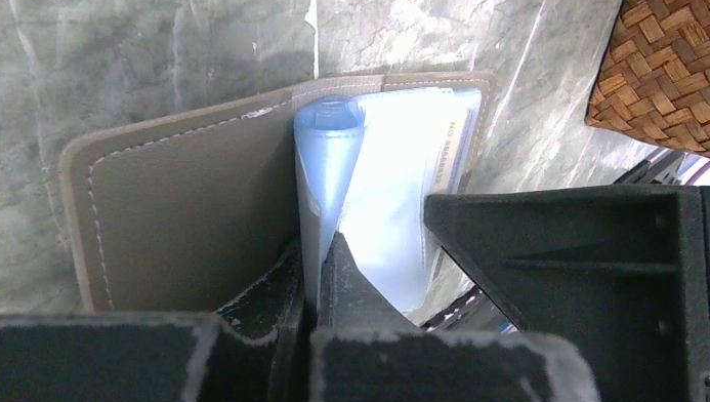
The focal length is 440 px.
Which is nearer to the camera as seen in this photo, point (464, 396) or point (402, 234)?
point (464, 396)

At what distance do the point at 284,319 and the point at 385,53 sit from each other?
3.82 inches

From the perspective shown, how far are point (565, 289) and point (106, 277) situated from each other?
13.1cm

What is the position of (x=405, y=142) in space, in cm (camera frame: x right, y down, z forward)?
(1.8, -2.1, 15.8)

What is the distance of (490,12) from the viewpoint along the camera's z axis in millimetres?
169

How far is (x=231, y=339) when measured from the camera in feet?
0.128

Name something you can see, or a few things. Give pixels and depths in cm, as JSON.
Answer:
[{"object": "card holder", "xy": [184, 205], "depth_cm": 11.6}, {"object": "credit card", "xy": [453, 144], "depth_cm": 18.0}]

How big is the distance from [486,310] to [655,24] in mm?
193

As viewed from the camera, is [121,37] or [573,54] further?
[573,54]

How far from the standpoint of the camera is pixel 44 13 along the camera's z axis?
0.080 meters

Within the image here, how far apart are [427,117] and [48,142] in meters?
0.116

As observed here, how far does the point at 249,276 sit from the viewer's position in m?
0.141

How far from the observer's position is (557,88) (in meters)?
0.234

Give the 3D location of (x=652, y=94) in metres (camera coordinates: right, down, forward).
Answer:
(0.161, -0.057, 0.240)

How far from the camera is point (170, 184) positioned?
0.110m

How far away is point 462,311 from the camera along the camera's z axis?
10.89 inches

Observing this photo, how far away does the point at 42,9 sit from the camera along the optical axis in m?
0.080

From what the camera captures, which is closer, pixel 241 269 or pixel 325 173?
pixel 325 173
